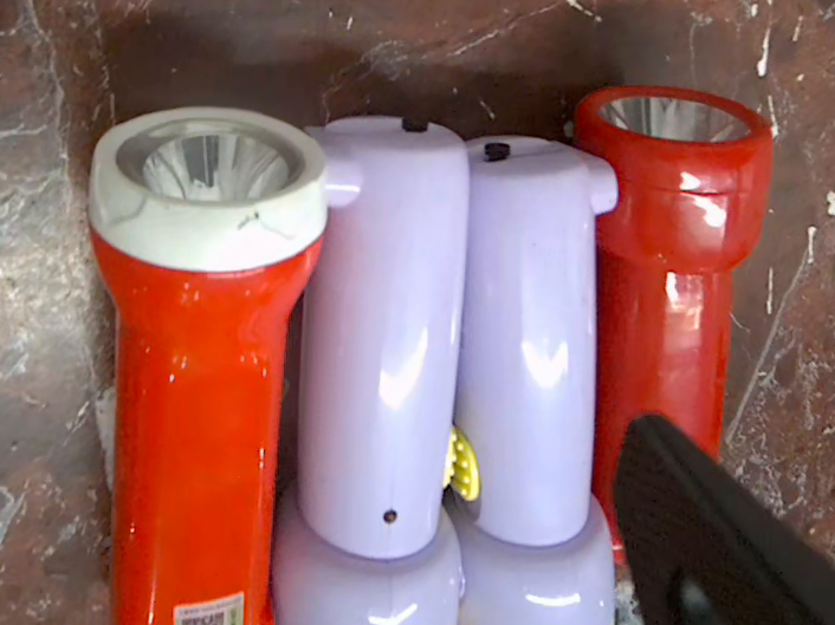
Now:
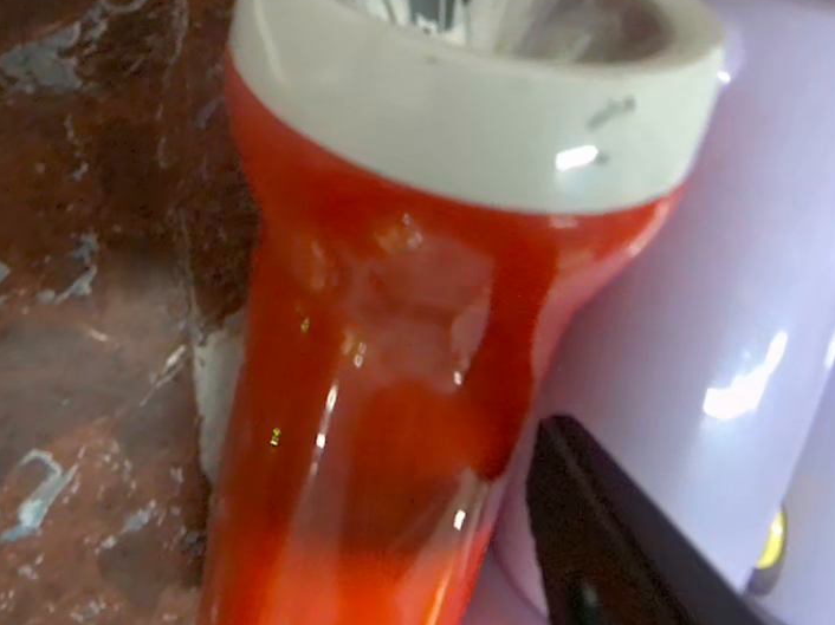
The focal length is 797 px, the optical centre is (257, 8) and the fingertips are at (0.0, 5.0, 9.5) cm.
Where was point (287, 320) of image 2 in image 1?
[132, 357]
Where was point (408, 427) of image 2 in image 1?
[204, 414]
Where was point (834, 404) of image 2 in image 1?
[469, 374]
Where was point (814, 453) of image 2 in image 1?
[466, 408]
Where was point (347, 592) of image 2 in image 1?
[185, 528]
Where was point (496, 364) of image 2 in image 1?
[242, 366]
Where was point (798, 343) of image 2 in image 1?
[432, 336]
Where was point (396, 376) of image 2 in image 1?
[191, 382]
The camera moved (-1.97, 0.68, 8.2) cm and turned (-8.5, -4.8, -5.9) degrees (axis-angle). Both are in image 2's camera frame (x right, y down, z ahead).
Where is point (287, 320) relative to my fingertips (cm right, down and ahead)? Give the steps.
Match in image 1: (132, 357)
Lens distortion: small, but non-square pixels can throw off triangulation
Depth ≈ 8.6 cm
Right of the camera ≈ 0.3 cm
Down from the camera ≈ 3.1 cm
From the fingertips = (right, down, depth) - fingertips = (0.3, 3.1, 8.6) - (0.0, 5.0, 9.5) = (0.3, -1.9, -0.9) cm
If I closed now, would that point be between the fingertips? no
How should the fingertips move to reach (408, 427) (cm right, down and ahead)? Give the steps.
Match in image 1: (204, 414)
Lens distortion: small
Without the rotation = (204, 414) rotated by (8.5, 4.8, 5.9) degrees = (239, 270)
Disparity in x = 239 - 408 = -169 px
Pixels from centre = 239 - 257 = -18 px
Depth = (focal length * move right - pixels from centre * move ahead) / disparity = (797 * (-1.97) - (-18) * 8.2) / (-169) = (-1570.09 - (-147.6)) / (-169) = -1422.49 / (-169) = 8.4 cm
Right of the camera ≈ 1.6 cm
Down from the camera ≈ 4.1 cm
From the fingertips = (right, down, depth) - fingertips = (1.6, 4.1, 8.4) - (0.0, 5.0, 9.5) = (1.6, -0.9, -1.1) cm
If I closed now, would that point be between the fingertips? maybe
